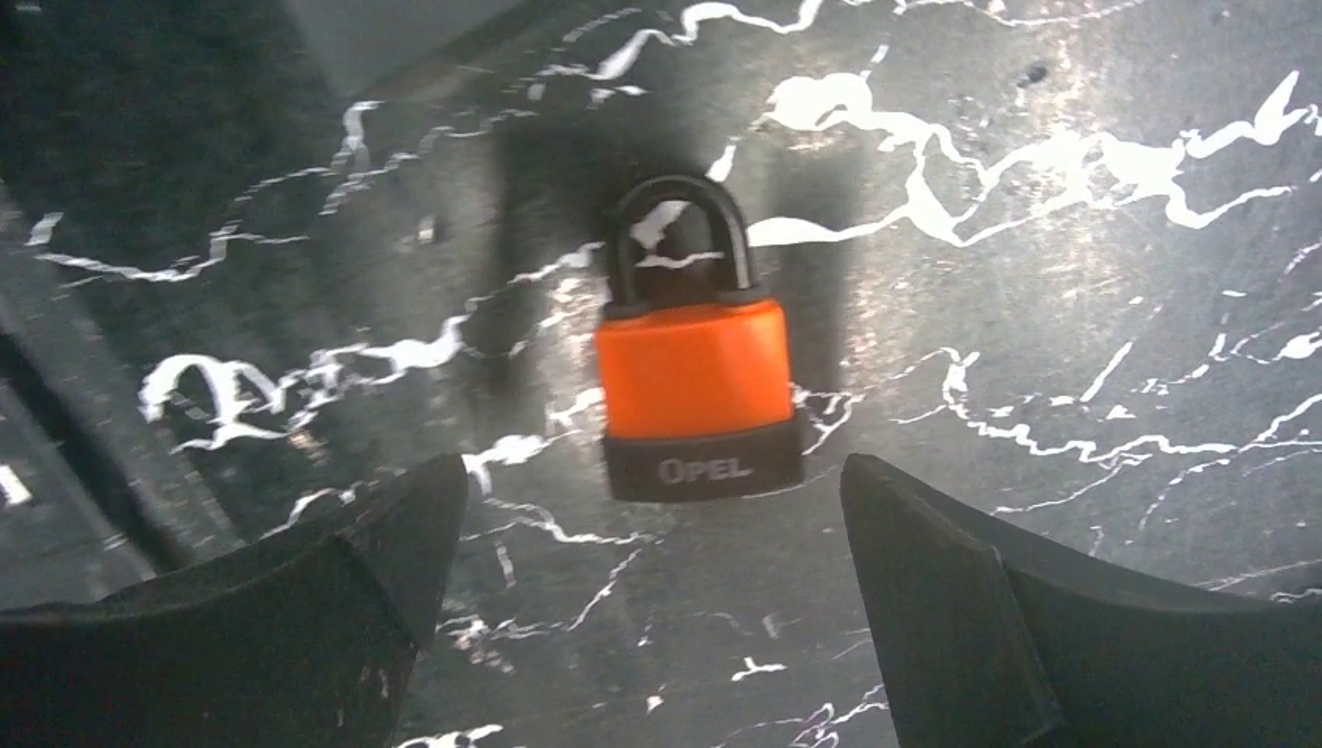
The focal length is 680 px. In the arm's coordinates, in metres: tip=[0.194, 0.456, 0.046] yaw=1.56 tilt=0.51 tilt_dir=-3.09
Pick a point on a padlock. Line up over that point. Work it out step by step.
Padlock: pixel (700, 443)
Where the gripper would land: (653, 463)
Offset right in the image ≈ 0.010 m
Offset up in the image ≈ 0.006 m
Image right, in the arm's axes = (cos(yaw), sin(yaw)) = (cos(1.56), sin(1.56)) = (0.011, 1.000)
Image up, in the arm's axes = (-sin(yaw), cos(yaw)) = (-1.000, 0.011)
Move = offset right × image right + offset up × image up = 0.010 × (0.011, 1.000) + 0.006 × (-1.000, 0.011) = (-0.006, 0.010) m
Goal = tip + move = (0.194, 0.456) + (-0.006, 0.010) = (0.188, 0.466) m
Distance to move = √((-0.006)² + 0.010²) = 0.012 m
Lined up before moving (within 0.02 m)? 0.012 < 0.02, so yes
